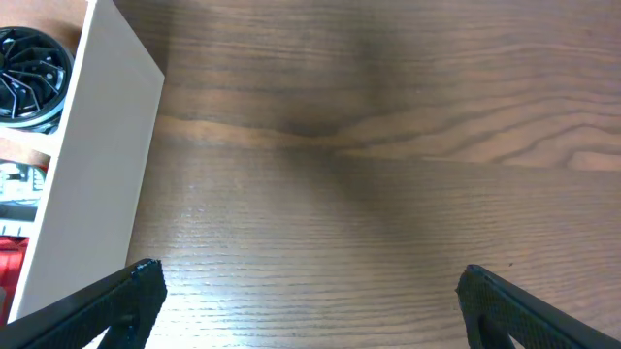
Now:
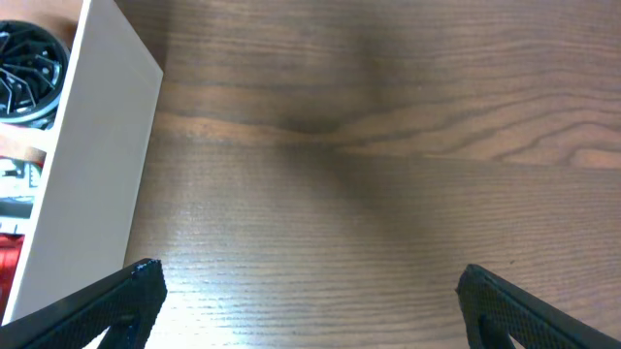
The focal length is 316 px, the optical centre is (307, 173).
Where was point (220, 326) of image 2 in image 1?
[221, 328]
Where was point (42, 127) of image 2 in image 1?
[45, 131]
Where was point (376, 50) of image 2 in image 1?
[376, 54]
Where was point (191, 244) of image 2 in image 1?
[192, 247]
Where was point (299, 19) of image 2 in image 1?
[299, 24]
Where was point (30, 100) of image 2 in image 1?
[34, 105]
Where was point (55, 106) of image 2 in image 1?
[59, 110]
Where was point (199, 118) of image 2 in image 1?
[200, 122]
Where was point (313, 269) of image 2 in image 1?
[314, 271]
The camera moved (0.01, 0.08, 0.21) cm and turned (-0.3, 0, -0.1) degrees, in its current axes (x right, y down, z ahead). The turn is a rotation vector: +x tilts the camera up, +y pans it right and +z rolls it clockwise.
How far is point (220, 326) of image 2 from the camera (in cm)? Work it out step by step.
Match in image 1: (221, 328)
Lens distortion: small
Without the rotation = (221, 328) rotated by (0.3, 0, 0.1) degrees = (221, 326)
Shift in x = 221 - 220 = 1 px, too small to triangulate
Estimated depth ~ 22.3 cm
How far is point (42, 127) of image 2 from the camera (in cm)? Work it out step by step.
Match in image 1: (45, 131)
Lens distortion: small
Without the rotation = (45, 131) rotated by (0.3, 0, 0.1) degrees = (45, 129)
Shift in x = 45 - 42 = 3 px, too small to triangulate
Estimated depth ~ 16.3 cm
